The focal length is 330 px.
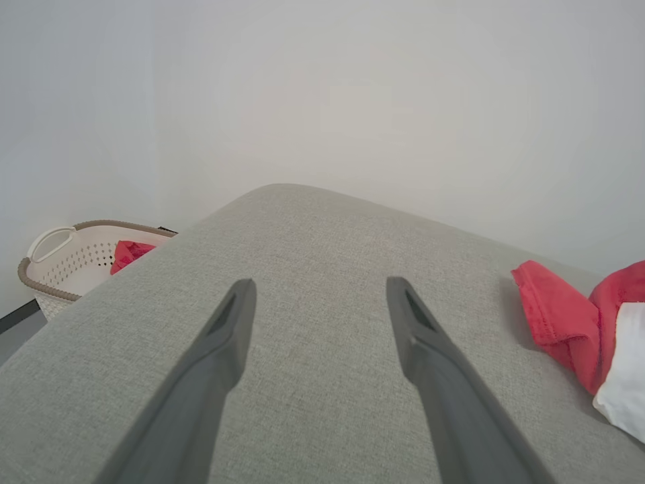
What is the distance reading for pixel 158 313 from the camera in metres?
0.269

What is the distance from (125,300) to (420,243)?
0.315m

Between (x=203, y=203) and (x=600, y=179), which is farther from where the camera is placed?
(x=203, y=203)

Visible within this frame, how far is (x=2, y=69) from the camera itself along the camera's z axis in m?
0.453

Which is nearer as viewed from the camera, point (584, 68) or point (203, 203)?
point (584, 68)

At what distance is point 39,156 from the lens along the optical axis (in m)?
0.553

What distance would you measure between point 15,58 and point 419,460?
0.710 meters

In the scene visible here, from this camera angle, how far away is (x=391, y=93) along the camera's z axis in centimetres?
60.8

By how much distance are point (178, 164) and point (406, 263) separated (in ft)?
2.240

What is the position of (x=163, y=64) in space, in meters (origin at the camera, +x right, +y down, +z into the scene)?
(-0.346, -0.387, 0.702)

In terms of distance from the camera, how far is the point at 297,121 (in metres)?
0.686

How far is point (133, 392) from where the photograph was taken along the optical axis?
0.713 feet

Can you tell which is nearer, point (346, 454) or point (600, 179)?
point (346, 454)

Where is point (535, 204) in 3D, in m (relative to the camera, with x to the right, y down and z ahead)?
(0.417, -0.074, 0.635)

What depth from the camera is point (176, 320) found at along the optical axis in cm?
26.4

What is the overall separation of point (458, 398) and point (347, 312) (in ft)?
0.745

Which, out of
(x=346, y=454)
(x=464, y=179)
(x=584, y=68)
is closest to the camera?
(x=346, y=454)

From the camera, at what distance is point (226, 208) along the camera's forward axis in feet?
1.479

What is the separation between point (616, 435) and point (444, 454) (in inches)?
10.50

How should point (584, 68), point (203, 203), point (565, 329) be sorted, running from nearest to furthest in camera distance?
1. point (565, 329)
2. point (584, 68)
3. point (203, 203)

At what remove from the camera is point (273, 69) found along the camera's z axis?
25.39 inches

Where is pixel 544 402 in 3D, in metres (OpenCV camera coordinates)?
(0.165, 0.120, 0.242)

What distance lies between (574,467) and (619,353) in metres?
0.106
